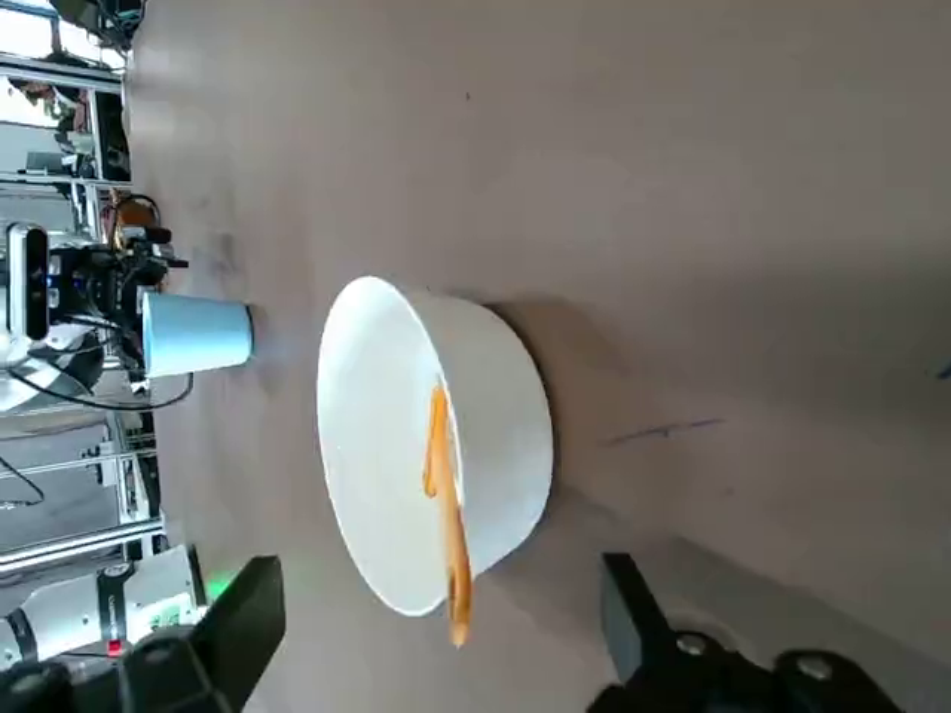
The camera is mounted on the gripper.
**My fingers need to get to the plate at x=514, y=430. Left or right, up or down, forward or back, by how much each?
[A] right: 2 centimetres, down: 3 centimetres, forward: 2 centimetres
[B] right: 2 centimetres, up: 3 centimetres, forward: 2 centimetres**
[B]

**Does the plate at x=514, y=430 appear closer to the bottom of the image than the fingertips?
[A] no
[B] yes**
[A]

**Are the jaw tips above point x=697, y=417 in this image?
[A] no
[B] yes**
[A]

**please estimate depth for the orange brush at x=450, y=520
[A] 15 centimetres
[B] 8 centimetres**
[A]

